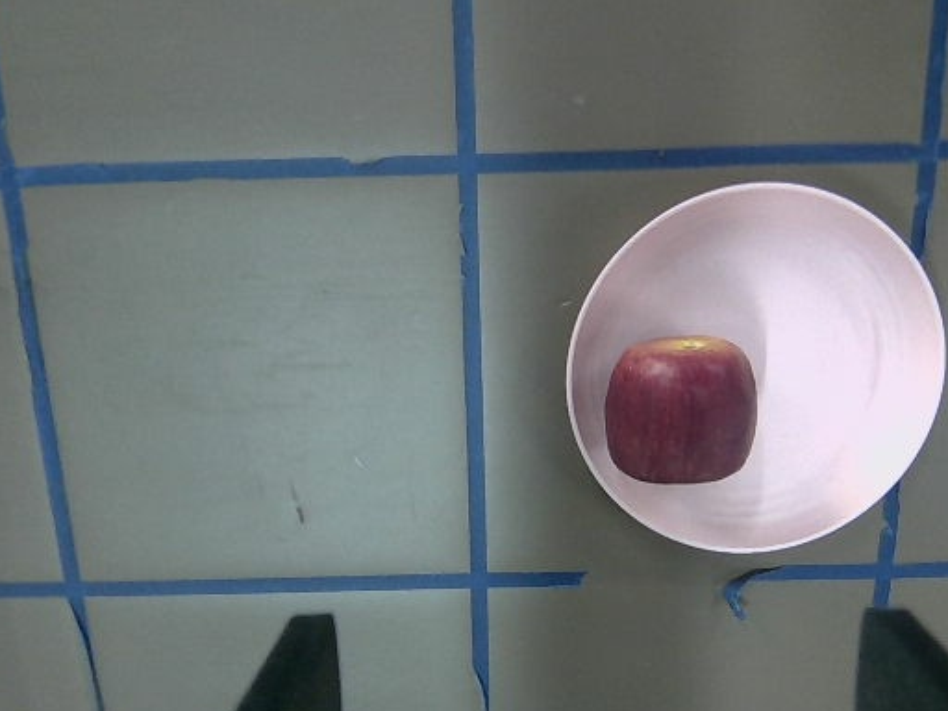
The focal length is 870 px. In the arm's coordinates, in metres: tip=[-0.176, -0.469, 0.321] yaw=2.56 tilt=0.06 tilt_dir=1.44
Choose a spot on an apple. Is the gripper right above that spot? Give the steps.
Apple: pixel (680, 399)
Spot straight below the gripper: (552, 342)
Gap right in the picture ≈ 0.058 m
Gap up in the picture ≈ -0.016 m
Picture right, in the arm's axes = (cos(yaw), sin(yaw)) = (cos(2.56), sin(2.56)) = (-0.836, 0.549)
Picture up, in the arm's axes = (-sin(yaw), cos(yaw)) = (-0.549, -0.836)
Move = gap right · picture right + gap up · picture up = 0.058 · (-0.836, 0.549) + (-0.016) · (-0.549, -0.836) = (-0.040, 0.045) m
New position = tip + move = (-0.176, -0.469) + (-0.040, 0.045) = (-0.216, -0.424) m
Distance to move = √((-0.040)² + 0.045²) = 0.060 m
Lined up (within 0.02 m)? 0.060 ≥ 0.02, so no
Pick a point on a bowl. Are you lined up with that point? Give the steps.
Bowl: pixel (784, 269)
Spot straight below the gripper: (552, 342)
Gap right in the picture ≈ 0.123 m
Gap up in the picture ≈ 0.037 m
Picture right, in the arm's axes = (cos(yaw), sin(yaw)) = (cos(2.56), sin(2.56)) = (-0.836, 0.549)
Picture up, in the arm's axes = (-sin(yaw), cos(yaw)) = (-0.549, -0.836)
Move = gap right · picture right + gap up · picture up = 0.123 · (-0.836, 0.549) + 0.037 · (-0.549, -0.836) = (-0.123, 0.037) m
New position = tip + move = (-0.176, -0.469) + (-0.123, 0.037) = (-0.299, -0.432) m
Distance to move = √((-0.123)² + 0.037²) = 0.128 m
Lined up (within 0.02 m)? 0.128 ≥ 0.02, so no
